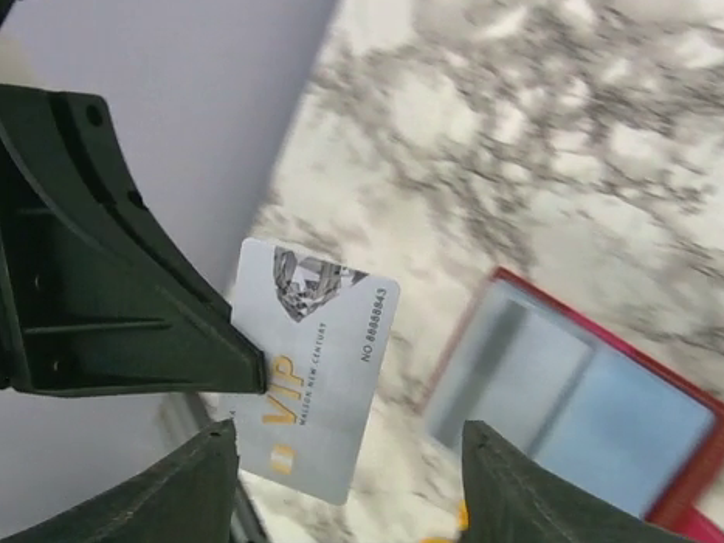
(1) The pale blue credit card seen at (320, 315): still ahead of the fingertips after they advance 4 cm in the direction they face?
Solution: yes
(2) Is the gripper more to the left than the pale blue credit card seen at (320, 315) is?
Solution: no
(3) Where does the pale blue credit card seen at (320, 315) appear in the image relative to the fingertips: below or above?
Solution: above
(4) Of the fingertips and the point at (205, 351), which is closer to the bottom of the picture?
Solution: the fingertips
